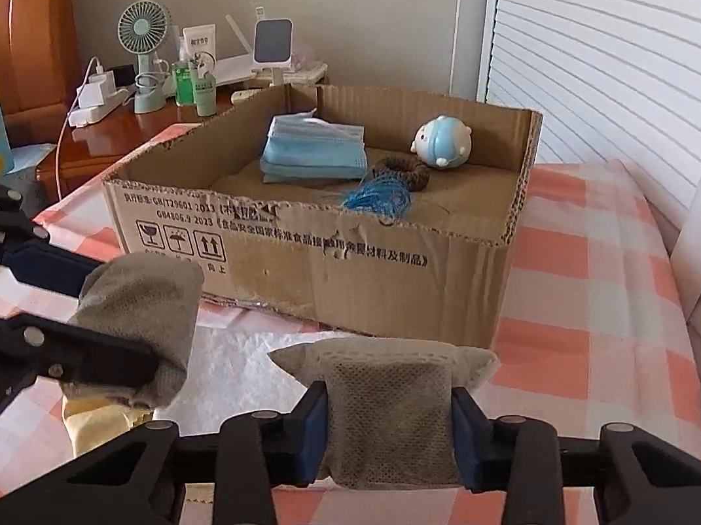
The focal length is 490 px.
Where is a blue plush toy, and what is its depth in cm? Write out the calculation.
Location: (443, 142)
Edges: (421, 126), (466, 159)
Size in pixels = sqrt((466 - 421)^2 + (159 - 126)^2) = 56 px
Actual size ≈ 4.9 cm
Distance = focal length * actual size / size in pixels = 490 * 4.9 / 56 = 42.9 cm
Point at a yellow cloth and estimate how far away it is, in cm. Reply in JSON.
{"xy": [93, 420], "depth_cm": 20.8}
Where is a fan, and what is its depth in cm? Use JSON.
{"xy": [145, 57], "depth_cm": 73.7}
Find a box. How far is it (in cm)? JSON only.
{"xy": [309, 254], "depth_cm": 24.8}
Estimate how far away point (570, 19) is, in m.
0.58
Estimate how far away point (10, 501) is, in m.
0.05
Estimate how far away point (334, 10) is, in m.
0.90
